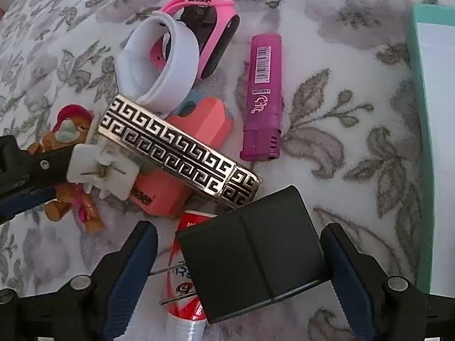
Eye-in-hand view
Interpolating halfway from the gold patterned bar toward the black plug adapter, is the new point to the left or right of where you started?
right

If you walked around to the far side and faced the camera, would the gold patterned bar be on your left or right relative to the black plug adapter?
right

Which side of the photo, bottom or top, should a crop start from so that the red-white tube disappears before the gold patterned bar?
bottom

